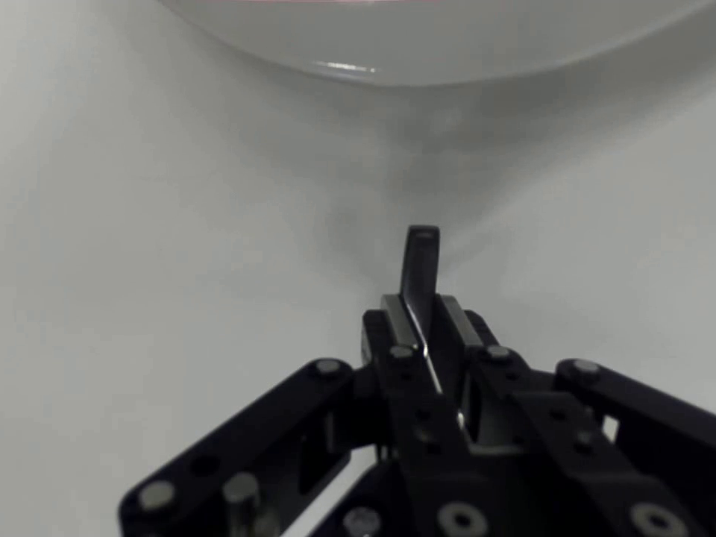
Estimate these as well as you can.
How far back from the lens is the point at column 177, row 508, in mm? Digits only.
79
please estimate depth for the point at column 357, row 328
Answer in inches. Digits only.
7.8
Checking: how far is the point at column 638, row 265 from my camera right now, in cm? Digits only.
17.2
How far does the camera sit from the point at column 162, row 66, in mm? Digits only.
178
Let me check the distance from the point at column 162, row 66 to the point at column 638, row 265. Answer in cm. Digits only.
17.6
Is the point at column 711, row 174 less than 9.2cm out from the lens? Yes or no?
no
